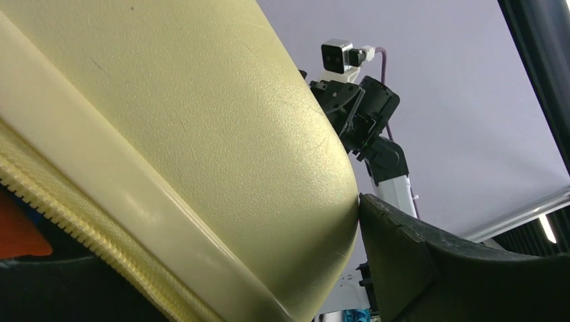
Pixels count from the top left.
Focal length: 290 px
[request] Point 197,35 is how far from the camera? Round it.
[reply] Roughly 9 centimeters.
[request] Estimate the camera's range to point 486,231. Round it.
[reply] Roughly 85 centimeters.
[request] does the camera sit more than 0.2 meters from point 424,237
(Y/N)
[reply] N.
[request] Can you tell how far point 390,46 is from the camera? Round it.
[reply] Roughly 75 centimeters.
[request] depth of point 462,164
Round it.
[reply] Roughly 82 centimeters.
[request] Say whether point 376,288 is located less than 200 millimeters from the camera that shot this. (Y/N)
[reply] Y.
